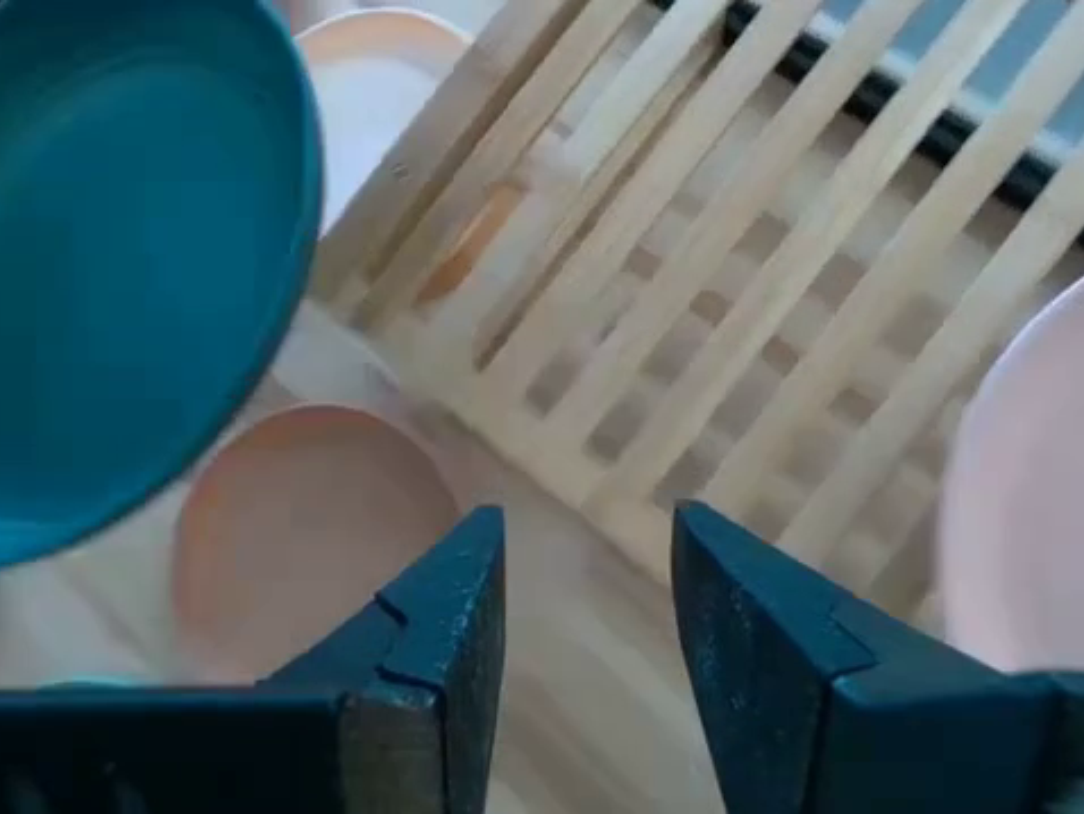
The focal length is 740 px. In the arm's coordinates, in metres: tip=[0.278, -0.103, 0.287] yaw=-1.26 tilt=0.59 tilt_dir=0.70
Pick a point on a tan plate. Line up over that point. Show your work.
Tan plate: pixel (375, 82)
Where the gripper would land: (659, 540)
Offset right in the image: about -0.182 m
Offset up in the image: about 0.293 m
Image right, in the arm's axes = (cos(yaw), sin(yaw)) = (cos(-1.26), sin(-1.26)) = (0.306, -0.952)
Image up, in the arm's axes = (-sin(yaw), cos(yaw)) = (0.952, 0.306)
Move = offset right * image right + offset up * image up = -0.182 * (0.306, -0.952) + 0.293 * (0.952, 0.306) = (0.223, 0.263) m
New position = tip + move = (0.278, -0.103) + (0.223, 0.263) = (0.501, 0.160) m
Distance to move = sqrt(0.223^2 + 0.263^2) = 0.345 m
Lined up already (within 0.02 m)? 0.345 >= 0.02, so no
